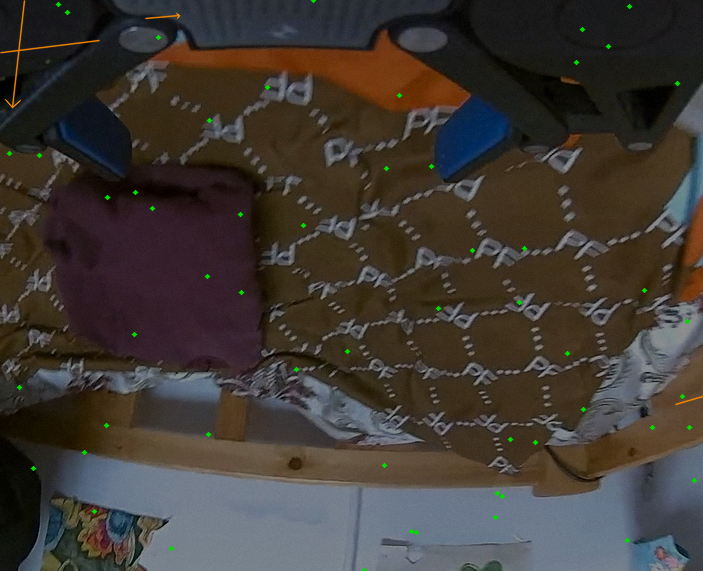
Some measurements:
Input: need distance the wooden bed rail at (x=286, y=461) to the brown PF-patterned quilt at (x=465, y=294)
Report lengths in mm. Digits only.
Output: 401
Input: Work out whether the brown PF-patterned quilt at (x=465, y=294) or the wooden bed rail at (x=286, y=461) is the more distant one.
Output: wooden bed rail
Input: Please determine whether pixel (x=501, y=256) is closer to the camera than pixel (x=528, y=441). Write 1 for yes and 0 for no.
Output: 1
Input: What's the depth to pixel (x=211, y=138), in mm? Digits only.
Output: 346
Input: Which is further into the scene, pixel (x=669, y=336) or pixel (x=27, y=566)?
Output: pixel (x=27, y=566)
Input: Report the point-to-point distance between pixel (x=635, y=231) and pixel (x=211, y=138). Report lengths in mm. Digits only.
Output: 318
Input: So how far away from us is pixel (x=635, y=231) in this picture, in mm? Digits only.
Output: 281
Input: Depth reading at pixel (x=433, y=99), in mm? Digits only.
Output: 293
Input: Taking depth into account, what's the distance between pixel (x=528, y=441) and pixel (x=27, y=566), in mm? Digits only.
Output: 857
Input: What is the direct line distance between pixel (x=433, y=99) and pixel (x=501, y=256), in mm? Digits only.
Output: 142
